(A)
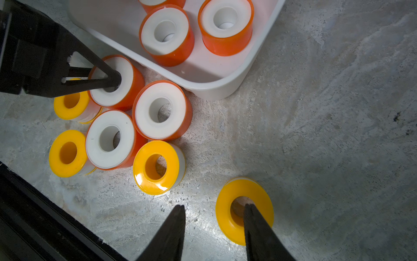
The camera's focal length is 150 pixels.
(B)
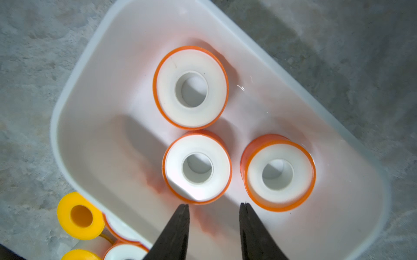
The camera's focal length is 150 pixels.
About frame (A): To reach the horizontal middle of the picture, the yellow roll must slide right.
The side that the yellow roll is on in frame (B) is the left.
